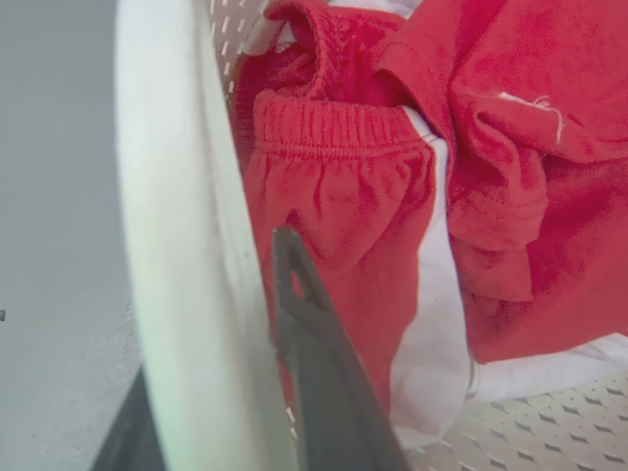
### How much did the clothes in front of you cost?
I can't tell what the clothes cost from a photo.

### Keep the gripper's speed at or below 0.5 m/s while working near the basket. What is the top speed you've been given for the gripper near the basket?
0.5 m/s

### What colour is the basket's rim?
The basket's rim is white.

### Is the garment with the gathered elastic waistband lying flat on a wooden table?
No, it's lying inside a basket with holes in it, not on a wooden table.

### Depth ordering question: the surface at 441,78 in front of the surface at 527,425 relative to the camera?
yep

### How far is the surface at 65,7 from where the picture was taken? Use a full sentence.
The z-distance from the camera to the surface at 65,7 is 435 mm.

### i need the depth for the red clothes seen at 546,128
Use a full sentence.
The range from the camera to the red clothes seen at 546,128 is 172 mm.

